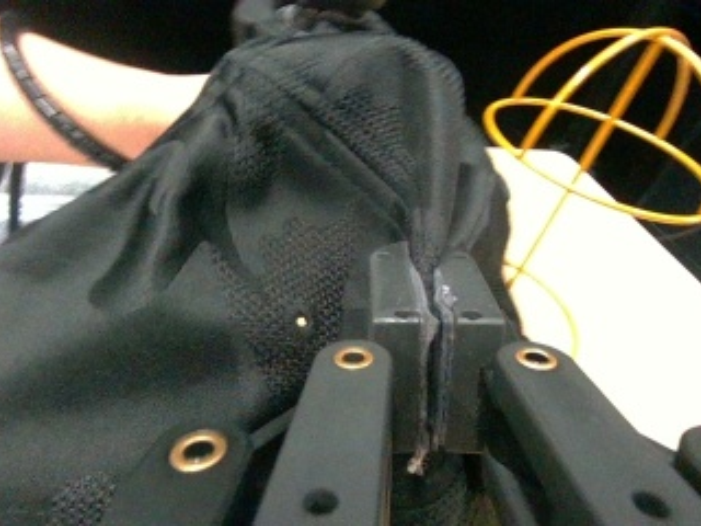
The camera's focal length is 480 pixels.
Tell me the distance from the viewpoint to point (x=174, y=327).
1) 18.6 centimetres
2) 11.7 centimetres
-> 2) 11.7 centimetres
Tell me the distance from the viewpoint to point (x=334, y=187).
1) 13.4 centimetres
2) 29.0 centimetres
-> 1) 13.4 centimetres
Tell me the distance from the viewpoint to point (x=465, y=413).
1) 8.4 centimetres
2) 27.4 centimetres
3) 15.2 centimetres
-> 1) 8.4 centimetres
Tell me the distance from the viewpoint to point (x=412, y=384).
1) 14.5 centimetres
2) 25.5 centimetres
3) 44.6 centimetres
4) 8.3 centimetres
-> 4) 8.3 centimetres
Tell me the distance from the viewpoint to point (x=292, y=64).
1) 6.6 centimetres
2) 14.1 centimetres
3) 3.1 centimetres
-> 2) 14.1 centimetres
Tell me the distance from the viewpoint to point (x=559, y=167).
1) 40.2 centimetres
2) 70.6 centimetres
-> 2) 70.6 centimetres
